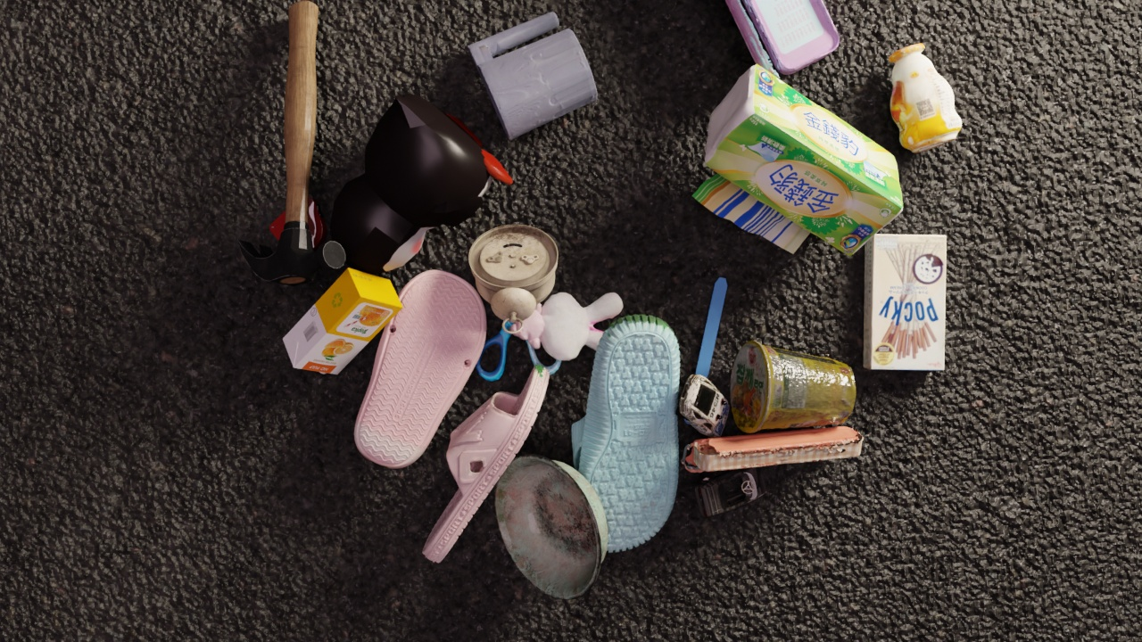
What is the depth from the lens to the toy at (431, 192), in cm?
84.0
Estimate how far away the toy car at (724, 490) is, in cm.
88.9
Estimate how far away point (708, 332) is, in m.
0.90
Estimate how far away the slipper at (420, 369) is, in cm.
88.7
